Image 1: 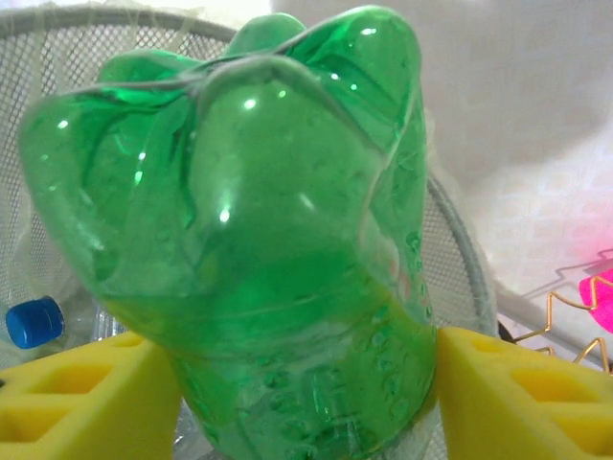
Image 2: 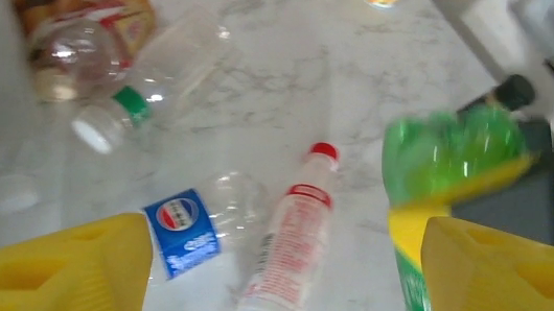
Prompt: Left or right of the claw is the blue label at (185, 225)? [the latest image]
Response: Left.

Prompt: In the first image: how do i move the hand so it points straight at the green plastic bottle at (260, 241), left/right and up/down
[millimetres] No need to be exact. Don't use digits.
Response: Left nine millimetres, then up thirty-nine millimetres.

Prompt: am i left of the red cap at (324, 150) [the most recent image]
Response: Yes.

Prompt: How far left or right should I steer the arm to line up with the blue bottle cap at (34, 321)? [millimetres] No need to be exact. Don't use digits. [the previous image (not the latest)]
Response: Left one hundred fifty-four millimetres.

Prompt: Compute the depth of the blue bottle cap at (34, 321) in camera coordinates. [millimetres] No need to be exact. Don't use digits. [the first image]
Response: Two hundred seven millimetres.

